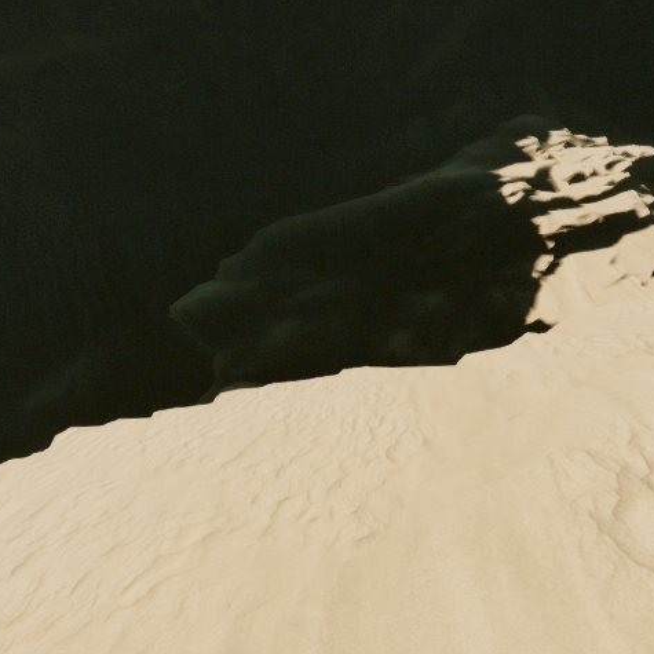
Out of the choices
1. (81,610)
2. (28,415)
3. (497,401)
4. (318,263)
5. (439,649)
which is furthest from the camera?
(28,415)

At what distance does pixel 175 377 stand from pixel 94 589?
1731 cm

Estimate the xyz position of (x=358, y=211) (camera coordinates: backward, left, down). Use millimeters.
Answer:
(-19117, -1218, -4690)

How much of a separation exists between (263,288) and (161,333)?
7.65 meters

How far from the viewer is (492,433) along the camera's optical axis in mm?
4848

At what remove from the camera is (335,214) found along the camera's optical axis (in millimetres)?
19501

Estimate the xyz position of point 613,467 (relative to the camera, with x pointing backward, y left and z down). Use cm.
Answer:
(-334, -208, 105)

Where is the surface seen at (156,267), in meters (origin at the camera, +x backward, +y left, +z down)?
(-21.63, 8.57, -2.85)

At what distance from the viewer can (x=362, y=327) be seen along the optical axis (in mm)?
17112

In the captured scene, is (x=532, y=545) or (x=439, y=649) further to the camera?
(x=532, y=545)

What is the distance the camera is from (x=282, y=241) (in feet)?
64.3

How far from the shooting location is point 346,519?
20.9 feet

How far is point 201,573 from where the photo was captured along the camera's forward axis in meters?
5.35

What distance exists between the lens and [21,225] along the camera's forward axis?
73.5 feet

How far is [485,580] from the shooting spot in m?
2.88

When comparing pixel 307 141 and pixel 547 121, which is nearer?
pixel 547 121

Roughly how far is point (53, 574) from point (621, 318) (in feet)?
39.0

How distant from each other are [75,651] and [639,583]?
5188mm

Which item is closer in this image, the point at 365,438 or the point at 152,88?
the point at 365,438

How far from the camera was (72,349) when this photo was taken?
21.8m

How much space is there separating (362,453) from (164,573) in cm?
390

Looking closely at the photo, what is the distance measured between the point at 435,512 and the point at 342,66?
70.9ft

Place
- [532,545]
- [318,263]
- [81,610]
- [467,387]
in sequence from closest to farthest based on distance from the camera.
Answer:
[532,545]
[81,610]
[467,387]
[318,263]
